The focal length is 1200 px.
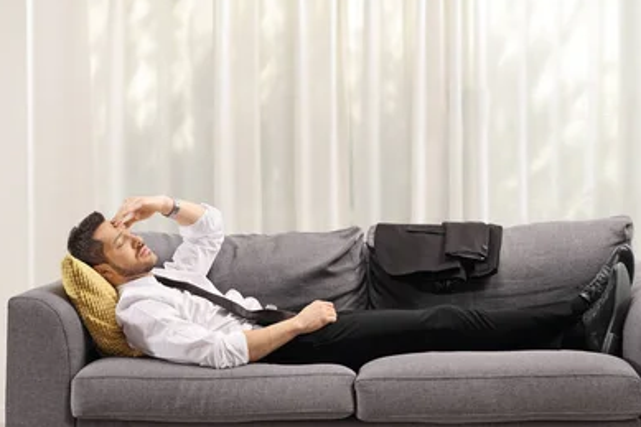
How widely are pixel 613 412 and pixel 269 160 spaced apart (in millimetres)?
2485

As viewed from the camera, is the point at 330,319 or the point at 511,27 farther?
the point at 511,27

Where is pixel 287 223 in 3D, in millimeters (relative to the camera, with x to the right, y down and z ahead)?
(-155, 47, 5653)

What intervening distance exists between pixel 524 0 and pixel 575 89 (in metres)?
0.48

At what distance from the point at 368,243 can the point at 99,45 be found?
1880mm

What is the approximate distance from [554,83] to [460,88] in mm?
444

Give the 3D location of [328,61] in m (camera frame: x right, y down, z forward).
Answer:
(0.04, -0.70, 5.57)

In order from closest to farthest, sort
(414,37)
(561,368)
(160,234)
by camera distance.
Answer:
(561,368)
(160,234)
(414,37)

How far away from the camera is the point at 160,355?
3.83 metres

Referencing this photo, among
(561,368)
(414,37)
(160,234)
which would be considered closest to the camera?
(561,368)

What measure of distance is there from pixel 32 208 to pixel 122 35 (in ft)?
3.02

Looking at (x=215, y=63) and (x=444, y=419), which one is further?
(x=215, y=63)

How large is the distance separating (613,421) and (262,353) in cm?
113

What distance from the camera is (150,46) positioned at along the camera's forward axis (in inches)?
223

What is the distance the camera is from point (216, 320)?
4.09 m

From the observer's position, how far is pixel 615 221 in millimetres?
4321

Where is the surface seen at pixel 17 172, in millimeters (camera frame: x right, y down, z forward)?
(-1318, -179, 5282)

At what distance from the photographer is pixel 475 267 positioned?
4.30m

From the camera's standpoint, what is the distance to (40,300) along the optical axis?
149 inches

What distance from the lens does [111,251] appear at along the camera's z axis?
4.04 metres

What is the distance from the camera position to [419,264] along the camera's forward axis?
4291 mm

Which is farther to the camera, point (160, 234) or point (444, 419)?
point (160, 234)

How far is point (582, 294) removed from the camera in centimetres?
386
